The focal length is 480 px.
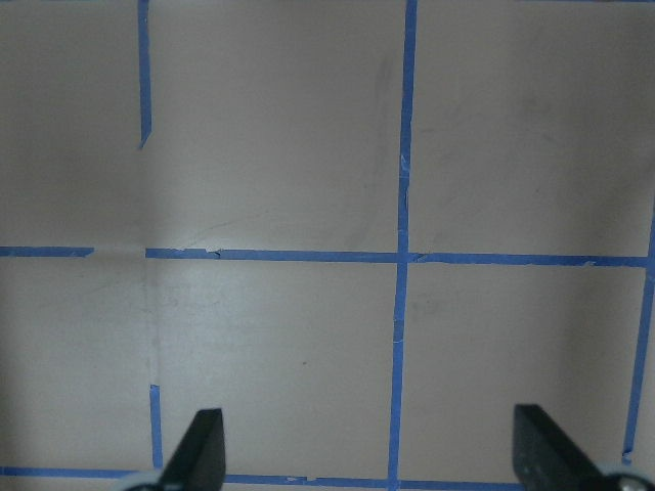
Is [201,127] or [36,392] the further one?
[36,392]

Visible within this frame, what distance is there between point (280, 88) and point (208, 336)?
0.250m

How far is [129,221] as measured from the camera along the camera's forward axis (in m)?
0.460

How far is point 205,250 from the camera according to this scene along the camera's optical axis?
462mm

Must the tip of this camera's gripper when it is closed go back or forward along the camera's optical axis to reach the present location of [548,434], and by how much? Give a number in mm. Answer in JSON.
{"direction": "back", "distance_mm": 36}

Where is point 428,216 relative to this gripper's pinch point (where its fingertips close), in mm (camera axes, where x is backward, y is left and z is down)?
(-291, -82, -85)

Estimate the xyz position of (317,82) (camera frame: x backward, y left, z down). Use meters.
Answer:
(-0.435, 0.011, -0.149)

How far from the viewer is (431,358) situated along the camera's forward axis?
0.472 meters

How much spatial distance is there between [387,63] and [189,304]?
0.296 metres

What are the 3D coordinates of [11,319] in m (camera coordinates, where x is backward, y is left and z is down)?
(-0.479, 0.321, 0.075)

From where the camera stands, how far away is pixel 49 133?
449 millimetres

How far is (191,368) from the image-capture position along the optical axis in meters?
0.481

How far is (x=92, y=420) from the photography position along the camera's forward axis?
0.493m

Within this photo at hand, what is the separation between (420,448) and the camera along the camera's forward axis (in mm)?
488

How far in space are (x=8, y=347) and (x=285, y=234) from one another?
30.8 centimetres

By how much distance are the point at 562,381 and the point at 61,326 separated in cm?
50.4

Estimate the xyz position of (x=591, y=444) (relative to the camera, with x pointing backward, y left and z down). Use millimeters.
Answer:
(-482, -266, 202)

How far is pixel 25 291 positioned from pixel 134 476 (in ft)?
0.731

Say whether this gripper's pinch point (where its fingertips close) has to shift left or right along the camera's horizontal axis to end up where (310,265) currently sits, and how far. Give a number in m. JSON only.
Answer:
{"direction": "left", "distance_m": 0.030}

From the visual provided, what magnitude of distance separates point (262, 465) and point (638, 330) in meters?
0.400

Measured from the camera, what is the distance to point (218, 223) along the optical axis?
45.8 cm

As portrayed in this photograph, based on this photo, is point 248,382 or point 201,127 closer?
point 201,127

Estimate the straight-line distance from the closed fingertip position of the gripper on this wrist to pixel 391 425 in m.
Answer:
0.352

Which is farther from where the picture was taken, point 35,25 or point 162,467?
point 162,467

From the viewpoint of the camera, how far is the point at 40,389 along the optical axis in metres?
0.489
